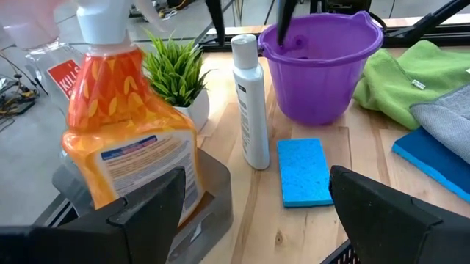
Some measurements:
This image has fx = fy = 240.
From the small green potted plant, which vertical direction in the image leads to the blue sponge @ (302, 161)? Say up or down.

down

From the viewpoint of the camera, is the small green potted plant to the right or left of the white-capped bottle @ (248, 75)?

left

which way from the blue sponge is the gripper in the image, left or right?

left

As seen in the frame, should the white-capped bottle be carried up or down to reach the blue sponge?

down

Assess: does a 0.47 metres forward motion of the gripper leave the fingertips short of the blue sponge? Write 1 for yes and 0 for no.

0

